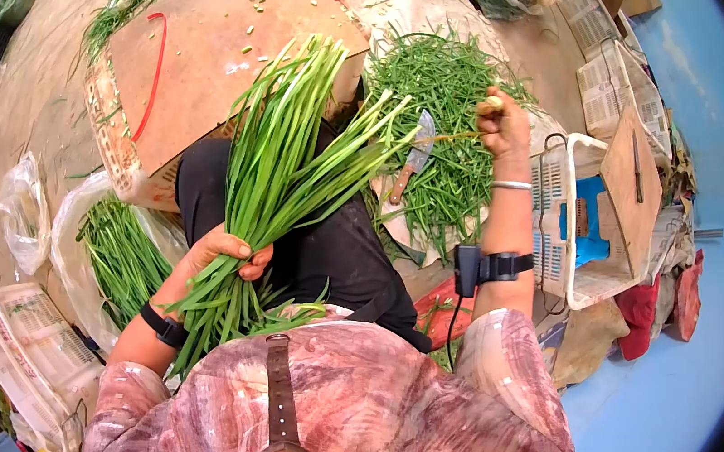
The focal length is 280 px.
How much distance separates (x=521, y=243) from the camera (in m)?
0.323

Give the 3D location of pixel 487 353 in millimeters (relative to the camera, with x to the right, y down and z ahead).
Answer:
(121, 122, 225)

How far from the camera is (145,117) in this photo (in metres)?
0.353

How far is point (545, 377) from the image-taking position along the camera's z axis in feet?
0.575

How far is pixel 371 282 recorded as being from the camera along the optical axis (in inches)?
15.59

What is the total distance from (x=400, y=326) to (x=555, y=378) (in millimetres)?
1363

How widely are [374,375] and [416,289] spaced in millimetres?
667

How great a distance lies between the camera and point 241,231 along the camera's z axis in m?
0.307

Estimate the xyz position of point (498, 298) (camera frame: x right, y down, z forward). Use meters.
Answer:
(0.173, 0.093, 0.313)

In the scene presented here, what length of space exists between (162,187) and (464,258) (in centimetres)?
54.5

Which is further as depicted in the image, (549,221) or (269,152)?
(549,221)

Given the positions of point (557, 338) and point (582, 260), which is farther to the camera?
point (557, 338)

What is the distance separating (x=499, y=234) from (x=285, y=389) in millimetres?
303

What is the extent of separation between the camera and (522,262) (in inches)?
12.54

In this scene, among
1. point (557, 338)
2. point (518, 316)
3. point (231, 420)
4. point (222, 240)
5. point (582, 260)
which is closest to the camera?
point (231, 420)

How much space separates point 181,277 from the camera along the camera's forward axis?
0.300 metres

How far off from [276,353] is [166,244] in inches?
16.34

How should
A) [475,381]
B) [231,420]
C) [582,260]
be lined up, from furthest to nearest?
1. [582,260]
2. [475,381]
3. [231,420]

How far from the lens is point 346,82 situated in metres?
0.613

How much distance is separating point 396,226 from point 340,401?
65.7 cm

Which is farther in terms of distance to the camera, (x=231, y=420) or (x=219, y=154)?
(x=219, y=154)

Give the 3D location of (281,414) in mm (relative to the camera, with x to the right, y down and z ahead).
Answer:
(-57, 142, 166)

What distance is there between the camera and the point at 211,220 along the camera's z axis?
351mm
